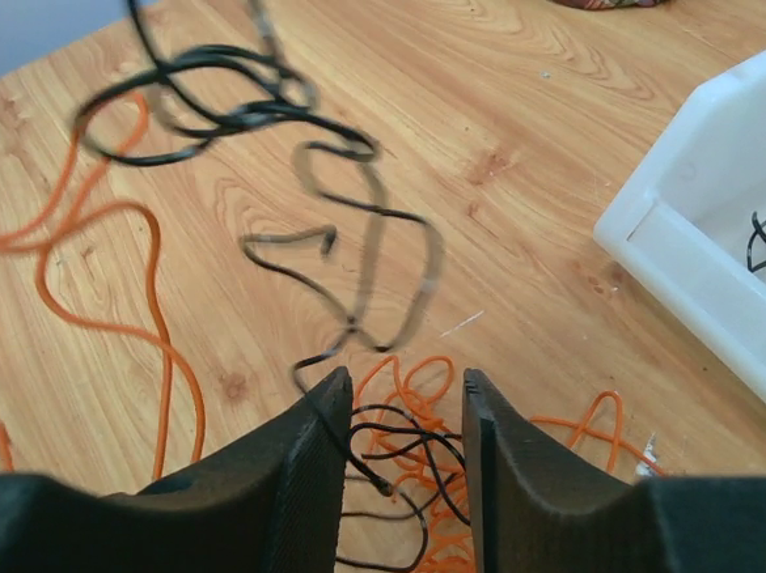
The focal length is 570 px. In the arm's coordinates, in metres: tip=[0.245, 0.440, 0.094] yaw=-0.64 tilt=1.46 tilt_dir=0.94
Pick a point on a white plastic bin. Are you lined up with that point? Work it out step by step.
White plastic bin: pixel (765, 136)
Where the gripper would land if lowered straight down: (440, 478)
Offset right in the image ≈ 0.137 m
Offset up in the image ≈ 0.116 m
Image right, in the arm's axes = (cos(yaw), sin(yaw)) = (cos(-0.64), sin(-0.64)) = (0.802, -0.597)
Image up, in the arm's axes = (-sin(yaw), cos(yaw)) = (0.597, 0.802)
Move = offset right × image right + offset up × image up = 0.137 × (0.802, -0.597) + 0.116 × (0.597, 0.802) = (0.179, 0.011) m
New position = tip + move = (0.245, 0.440) + (0.179, 0.011) = (0.424, 0.451) m
Distance to move = √(0.179² + 0.011²) = 0.179 m
Lined up (within 0.02 m)? 0.179 ≥ 0.02, so no
